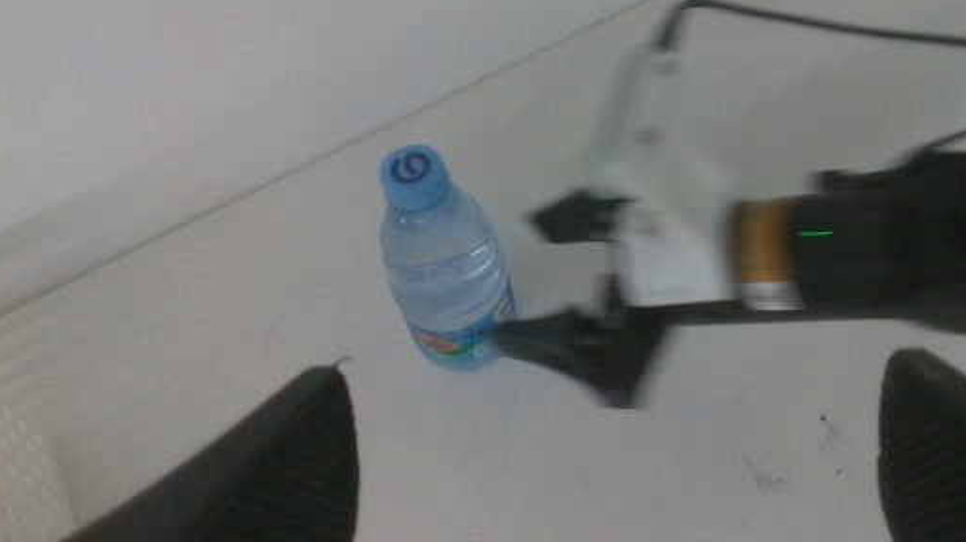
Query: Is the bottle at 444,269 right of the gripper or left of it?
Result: Left.
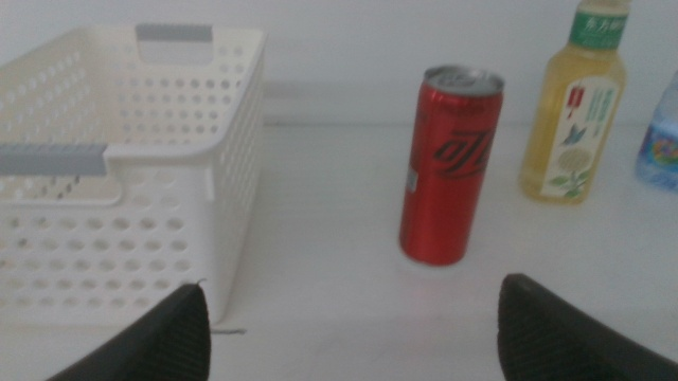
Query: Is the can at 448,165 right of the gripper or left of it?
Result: Right.
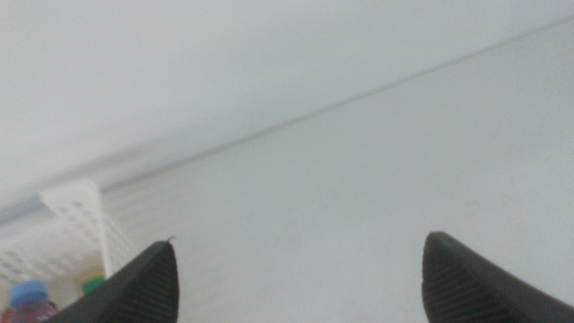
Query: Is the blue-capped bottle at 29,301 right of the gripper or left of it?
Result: Left.
